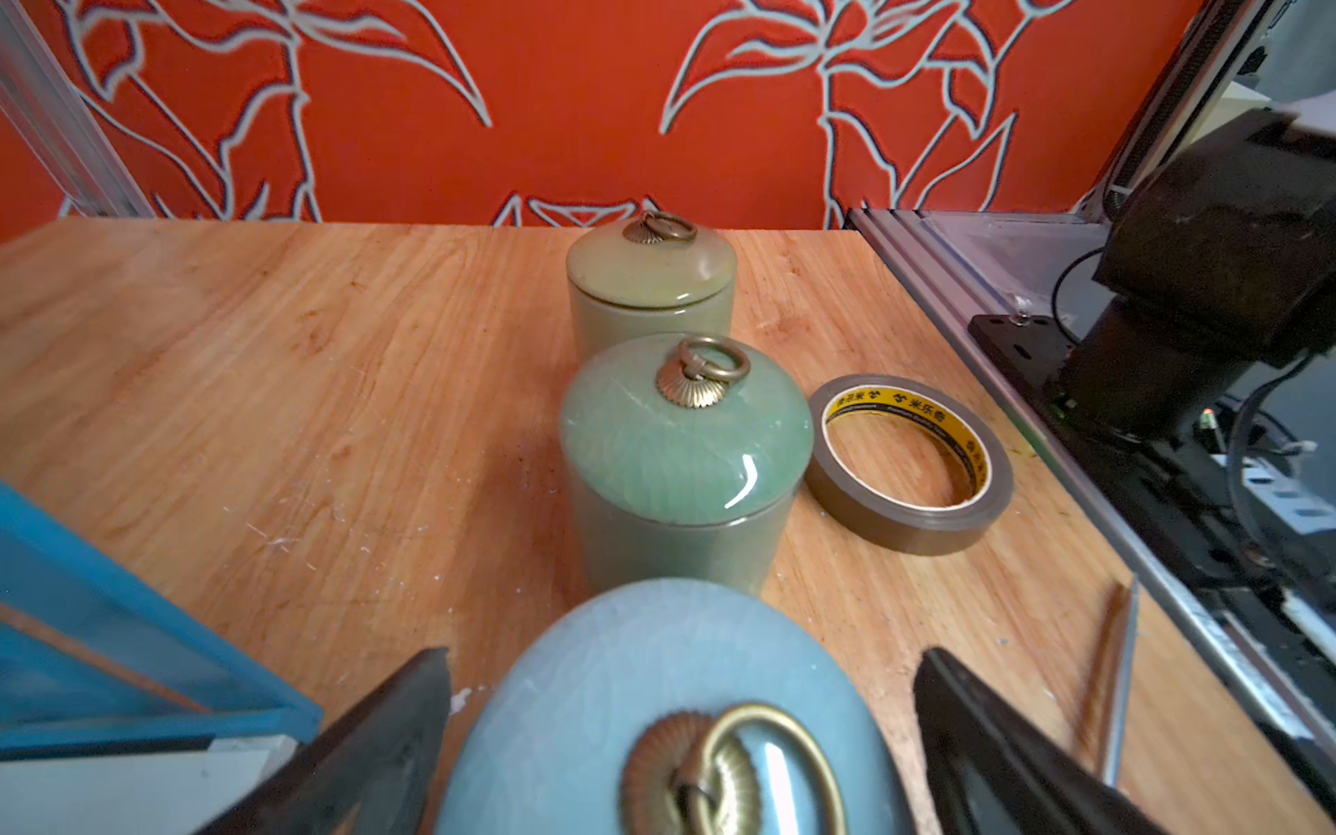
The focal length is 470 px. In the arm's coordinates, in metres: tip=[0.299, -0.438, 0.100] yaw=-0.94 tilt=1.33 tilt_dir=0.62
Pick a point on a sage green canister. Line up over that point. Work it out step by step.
Sage green canister: pixel (684, 412)
Spot straight below the gripper: (676, 668)
Error right in the image ≈ 0.003 m
Error up in the image ≈ 0.061 m
Image right, in the arm's axes = (cos(yaw), sin(yaw)) = (cos(-0.94), sin(-0.94)) = (0.590, -0.808)
Image up, in the arm's axes = (-sin(yaw), cos(yaw)) = (0.808, 0.590)
Move = error right · image right + error up · image up = 0.003 · (0.590, -0.808) + 0.061 · (0.808, 0.590) = (0.051, 0.034) m
Goal = tip + move = (0.299, -0.438) + (0.051, 0.034) = (0.350, -0.404) m
Length of the move = √(0.051² + 0.034²) = 0.061 m
Lined up before moving (within 0.02 m)? 0.061 ≥ 0.02, so no
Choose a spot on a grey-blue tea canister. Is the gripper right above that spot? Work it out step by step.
Grey-blue tea canister: pixel (675, 708)
Spot straight below the gripper: (676, 668)
Error right in the image ≈ 0.000 m
Error up in the image ≈ -0.011 m
Image right, in the arm's axes = (cos(yaw), sin(yaw)) = (cos(-0.94), sin(-0.94)) = (0.590, -0.808)
Image up, in the arm's axes = (-sin(yaw), cos(yaw)) = (0.808, 0.590)
Move = error right · image right + error up · image up = 0.000 · (0.590, -0.808) + (-0.011) · (0.808, 0.590) = (-0.009, -0.006) m
Goal = tip + move = (0.299, -0.438) + (-0.009, -0.006) = (0.290, -0.444) m
Length of the move = √((-0.009)² + (-0.006)²) = 0.011 m
Lined up (within 0.02 m)? 0.011 < 0.02, so yes
